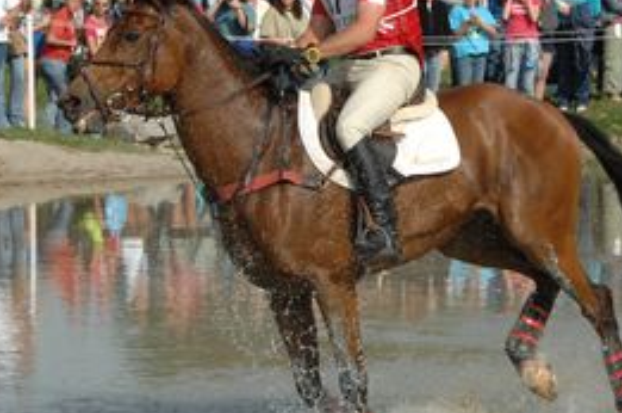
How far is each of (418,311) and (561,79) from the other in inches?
498

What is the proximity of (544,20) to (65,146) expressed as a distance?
645 cm

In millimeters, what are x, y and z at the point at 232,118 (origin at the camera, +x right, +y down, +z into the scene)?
(-362, -406, 10686)

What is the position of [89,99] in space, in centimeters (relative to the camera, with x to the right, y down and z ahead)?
(-100, -49, 1053)

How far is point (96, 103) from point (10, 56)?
1551 cm

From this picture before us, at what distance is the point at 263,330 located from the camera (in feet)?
47.2

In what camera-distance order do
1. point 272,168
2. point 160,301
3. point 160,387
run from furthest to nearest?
1. point 160,301
2. point 160,387
3. point 272,168

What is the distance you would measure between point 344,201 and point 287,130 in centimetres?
43

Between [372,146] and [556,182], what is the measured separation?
1.18 metres

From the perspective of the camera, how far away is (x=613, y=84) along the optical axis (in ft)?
90.3

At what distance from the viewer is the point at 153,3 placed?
10.7 meters

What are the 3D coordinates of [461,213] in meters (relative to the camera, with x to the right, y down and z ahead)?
(0.73, 0.03, 11.25)

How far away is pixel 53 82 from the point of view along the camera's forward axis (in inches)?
959

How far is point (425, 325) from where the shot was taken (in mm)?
14604

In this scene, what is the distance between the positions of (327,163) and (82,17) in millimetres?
14954

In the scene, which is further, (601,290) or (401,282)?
(401,282)

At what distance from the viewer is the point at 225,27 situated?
26442 mm

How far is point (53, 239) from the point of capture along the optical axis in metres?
18.8

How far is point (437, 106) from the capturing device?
36.7 feet

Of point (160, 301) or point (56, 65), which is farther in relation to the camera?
point (56, 65)

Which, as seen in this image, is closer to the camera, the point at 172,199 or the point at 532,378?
the point at 532,378

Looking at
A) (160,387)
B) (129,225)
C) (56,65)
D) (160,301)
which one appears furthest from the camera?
(56,65)

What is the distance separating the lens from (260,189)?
1063 centimetres
